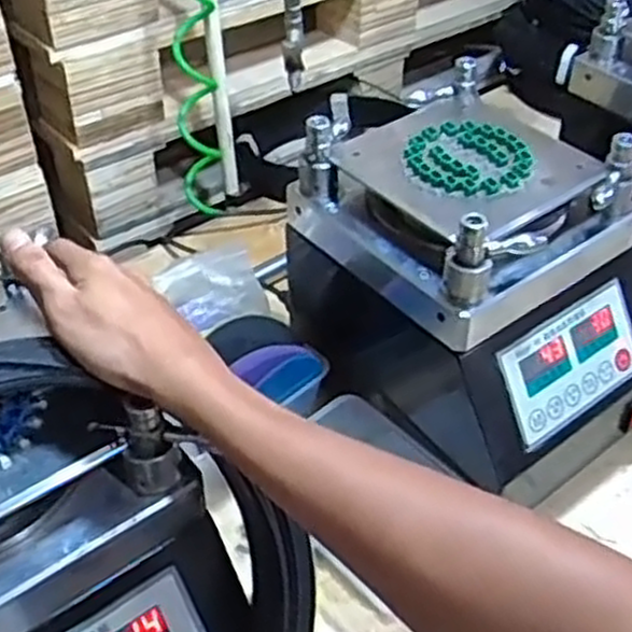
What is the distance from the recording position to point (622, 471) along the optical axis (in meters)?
0.808

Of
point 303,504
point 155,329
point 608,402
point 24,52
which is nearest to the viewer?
point 303,504

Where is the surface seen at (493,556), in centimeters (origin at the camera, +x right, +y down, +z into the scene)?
(7.3, 9.9, 35.1)

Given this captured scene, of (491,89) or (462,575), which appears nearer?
(462,575)

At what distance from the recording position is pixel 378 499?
37.8 cm

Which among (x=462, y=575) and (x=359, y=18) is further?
(x=359, y=18)

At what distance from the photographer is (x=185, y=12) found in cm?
105.3

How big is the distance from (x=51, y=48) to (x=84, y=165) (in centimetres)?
16.9

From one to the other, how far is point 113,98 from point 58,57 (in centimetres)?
9.0

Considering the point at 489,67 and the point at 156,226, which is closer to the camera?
the point at 156,226

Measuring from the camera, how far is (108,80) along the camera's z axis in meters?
1.010

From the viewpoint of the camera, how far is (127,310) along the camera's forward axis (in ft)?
1.517

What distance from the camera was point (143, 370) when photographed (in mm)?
440

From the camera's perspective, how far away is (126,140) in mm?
1074

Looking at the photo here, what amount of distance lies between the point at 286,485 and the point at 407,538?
62 millimetres

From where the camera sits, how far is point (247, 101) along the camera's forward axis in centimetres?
117.1

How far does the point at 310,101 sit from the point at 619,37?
491 millimetres

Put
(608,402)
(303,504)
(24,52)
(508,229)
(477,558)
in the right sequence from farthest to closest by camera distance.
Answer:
(24,52) → (608,402) → (508,229) → (303,504) → (477,558)

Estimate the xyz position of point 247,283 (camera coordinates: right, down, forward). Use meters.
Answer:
(-0.066, -0.031, 0.810)

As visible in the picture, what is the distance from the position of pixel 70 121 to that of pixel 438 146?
51.7cm

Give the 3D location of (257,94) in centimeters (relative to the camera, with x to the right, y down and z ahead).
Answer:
(-8.1, -31.0, 116.9)

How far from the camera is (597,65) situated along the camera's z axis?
92.6 centimetres

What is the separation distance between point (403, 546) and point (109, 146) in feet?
2.666
